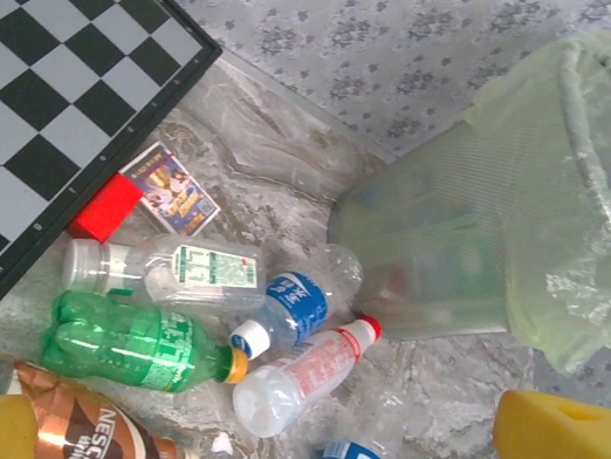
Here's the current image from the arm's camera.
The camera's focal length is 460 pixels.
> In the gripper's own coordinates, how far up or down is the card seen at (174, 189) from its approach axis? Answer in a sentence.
The TCP, moving up or down in gripper coordinates to center on the card seen at (174, 189), needs to go 6.4 centimeters down.
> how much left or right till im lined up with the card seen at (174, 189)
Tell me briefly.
Maybe 8.1 centimeters to the left.
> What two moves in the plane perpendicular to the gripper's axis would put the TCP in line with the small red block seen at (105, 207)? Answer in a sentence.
Move the gripper 12.6 centimeters to the left and 6.0 centimeters down.
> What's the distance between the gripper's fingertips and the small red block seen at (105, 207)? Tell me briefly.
31.2 centimeters in a straight line.
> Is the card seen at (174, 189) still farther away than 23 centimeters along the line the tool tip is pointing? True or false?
true
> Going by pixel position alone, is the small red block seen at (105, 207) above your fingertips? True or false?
True.
